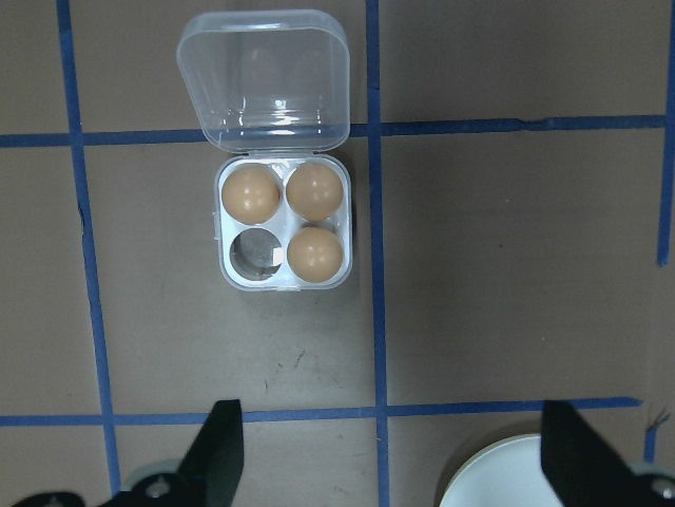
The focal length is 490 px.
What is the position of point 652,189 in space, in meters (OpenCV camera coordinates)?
(0.255, -0.053, 0.401)

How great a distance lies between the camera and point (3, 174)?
395mm

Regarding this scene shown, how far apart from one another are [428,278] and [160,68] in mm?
274

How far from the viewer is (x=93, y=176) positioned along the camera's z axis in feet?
1.301

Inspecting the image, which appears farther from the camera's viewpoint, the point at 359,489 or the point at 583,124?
the point at 359,489

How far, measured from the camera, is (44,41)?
0.380 meters

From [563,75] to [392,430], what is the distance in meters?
0.327

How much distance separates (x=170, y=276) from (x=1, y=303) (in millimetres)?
146

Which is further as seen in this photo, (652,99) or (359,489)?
(359,489)

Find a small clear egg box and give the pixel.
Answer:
[252, 258]

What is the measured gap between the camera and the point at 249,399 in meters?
0.425

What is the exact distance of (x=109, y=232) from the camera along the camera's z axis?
0.403m

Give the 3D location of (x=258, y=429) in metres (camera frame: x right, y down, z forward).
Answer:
(-0.073, 0.154, 0.429)

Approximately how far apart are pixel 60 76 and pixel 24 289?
17.8 cm

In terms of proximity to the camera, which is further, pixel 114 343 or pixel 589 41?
pixel 114 343

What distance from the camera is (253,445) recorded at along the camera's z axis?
1.414 ft

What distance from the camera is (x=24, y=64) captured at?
38.3 cm

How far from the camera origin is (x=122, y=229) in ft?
1.322
